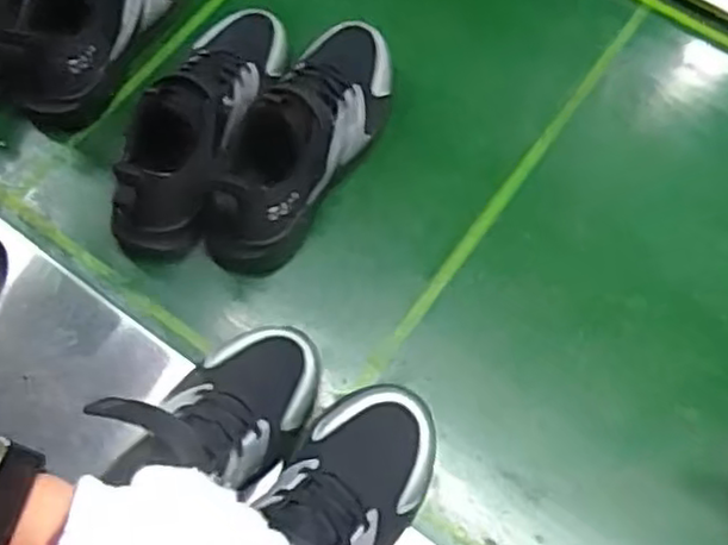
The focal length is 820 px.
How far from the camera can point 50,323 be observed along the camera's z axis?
25.40 inches

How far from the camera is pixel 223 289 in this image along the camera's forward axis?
687 mm

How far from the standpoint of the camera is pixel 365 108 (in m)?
0.715

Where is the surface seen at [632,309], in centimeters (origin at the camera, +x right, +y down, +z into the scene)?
(22.2, 3.1, 71.4)

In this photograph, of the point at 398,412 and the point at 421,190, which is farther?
the point at 421,190

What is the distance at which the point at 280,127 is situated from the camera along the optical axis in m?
0.613

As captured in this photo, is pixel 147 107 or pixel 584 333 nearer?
pixel 147 107

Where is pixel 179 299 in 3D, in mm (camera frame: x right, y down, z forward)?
(-155, 22, 679)

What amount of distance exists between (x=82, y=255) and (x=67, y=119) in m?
0.130

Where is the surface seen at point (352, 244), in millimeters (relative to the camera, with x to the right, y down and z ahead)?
(-11, -24, 704)

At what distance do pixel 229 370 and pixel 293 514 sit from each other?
0.127 metres

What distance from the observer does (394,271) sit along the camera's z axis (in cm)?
70.1

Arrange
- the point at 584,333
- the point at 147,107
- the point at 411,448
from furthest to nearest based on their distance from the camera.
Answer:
the point at 584,333, the point at 147,107, the point at 411,448

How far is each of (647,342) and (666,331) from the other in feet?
0.065

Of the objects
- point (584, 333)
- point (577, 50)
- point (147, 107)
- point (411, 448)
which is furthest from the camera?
point (577, 50)

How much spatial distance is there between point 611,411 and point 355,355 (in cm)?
20.8

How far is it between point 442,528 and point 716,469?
22.1 cm

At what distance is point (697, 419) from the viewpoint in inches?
26.88

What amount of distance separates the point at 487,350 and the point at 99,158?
0.385 metres

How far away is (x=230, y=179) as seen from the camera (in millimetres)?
619

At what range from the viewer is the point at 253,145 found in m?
0.613

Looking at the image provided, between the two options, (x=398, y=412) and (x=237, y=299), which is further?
(x=237, y=299)

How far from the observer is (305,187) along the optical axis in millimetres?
651
